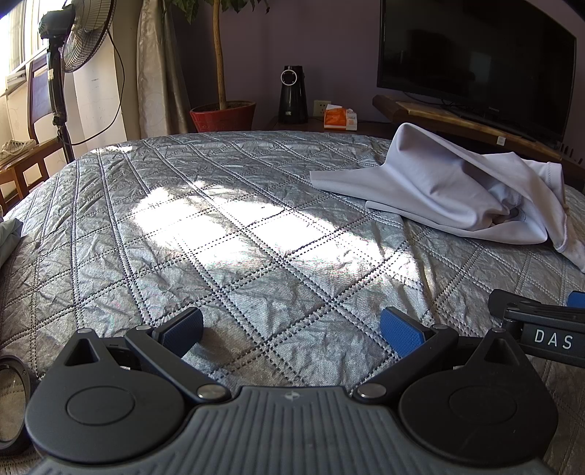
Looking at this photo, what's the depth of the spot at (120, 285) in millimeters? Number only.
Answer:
145
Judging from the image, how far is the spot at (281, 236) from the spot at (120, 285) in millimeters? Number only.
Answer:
125
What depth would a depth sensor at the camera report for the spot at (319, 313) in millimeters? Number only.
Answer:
138
